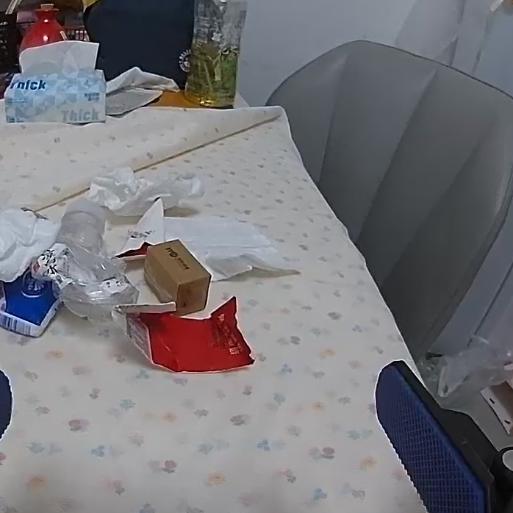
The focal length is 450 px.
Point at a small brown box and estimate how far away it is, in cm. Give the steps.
Pixel: (173, 272)
Opposite edges: (149, 247), (204, 307)
Span in the image = sqrt((204 - 149)^2 + (307 - 247)^2) = 81 px
Physical span ≈ 5.7 cm
Distance = focal length * physical span / span in the image = 450 * 5.7 / 81 = 31.7 cm
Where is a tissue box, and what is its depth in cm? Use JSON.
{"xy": [58, 96], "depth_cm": 55.2}
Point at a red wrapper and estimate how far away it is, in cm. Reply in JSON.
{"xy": [197, 345], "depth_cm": 28.4}
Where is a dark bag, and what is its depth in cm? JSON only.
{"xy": [140, 26], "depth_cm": 72.2}
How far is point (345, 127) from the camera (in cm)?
74.7
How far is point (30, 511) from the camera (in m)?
0.179
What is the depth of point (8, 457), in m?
0.201
